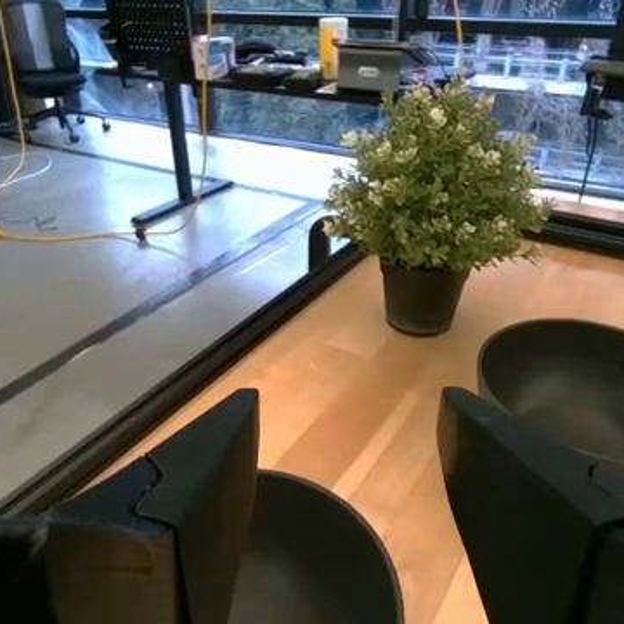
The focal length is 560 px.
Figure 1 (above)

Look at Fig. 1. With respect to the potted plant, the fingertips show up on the left side of the frame.
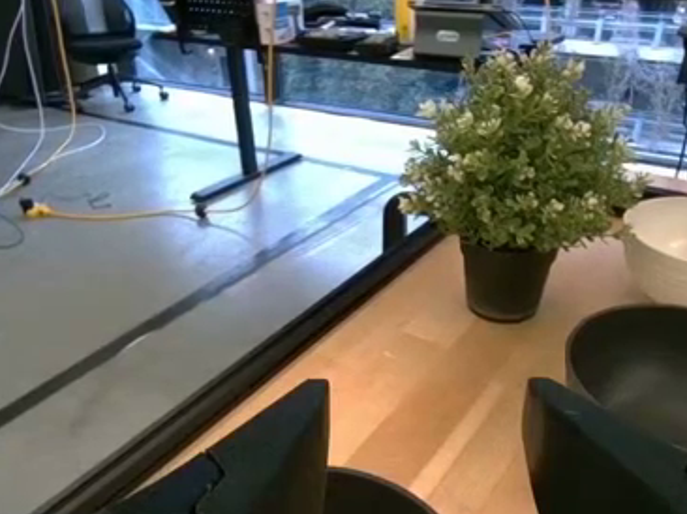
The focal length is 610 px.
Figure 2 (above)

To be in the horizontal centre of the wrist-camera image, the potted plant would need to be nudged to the left.
